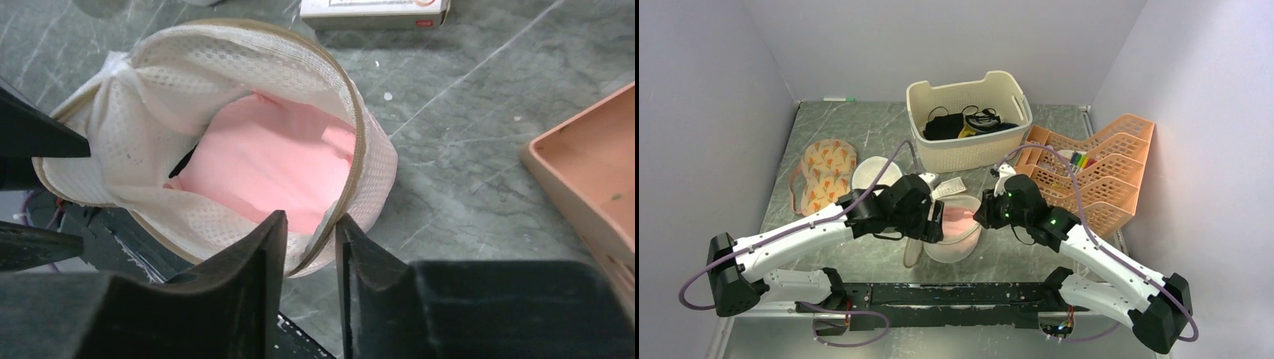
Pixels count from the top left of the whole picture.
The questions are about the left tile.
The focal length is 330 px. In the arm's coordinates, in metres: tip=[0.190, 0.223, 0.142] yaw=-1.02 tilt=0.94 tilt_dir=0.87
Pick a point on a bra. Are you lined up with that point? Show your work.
Bra: at (269, 164)
Going straight down, the gripper lands at: (380, 201)
Offset right in the image ≈ -0.056 m
Offset up in the image ≈ 0.029 m
Image right, in the arm's axes = (cos(yaw), sin(yaw)) = (cos(-1.02), sin(-1.02)) = (0.523, -0.852)
Image up, in the arm's axes = (-sin(yaw), cos(yaw)) = (0.852, 0.523)
Move = offset right × image right + offset up × image up = -0.056 × (0.523, -0.852) + 0.029 × (0.852, 0.523) = (-0.005, 0.063) m
Target = tip + move = (0.190, 0.223) + (-0.005, 0.063) = (0.185, 0.286) m
Distance to move = √((-0.005)² + 0.063²) = 0.063 m
Lined up (within 0.02 m)? 0.063 ≥ 0.02, so no
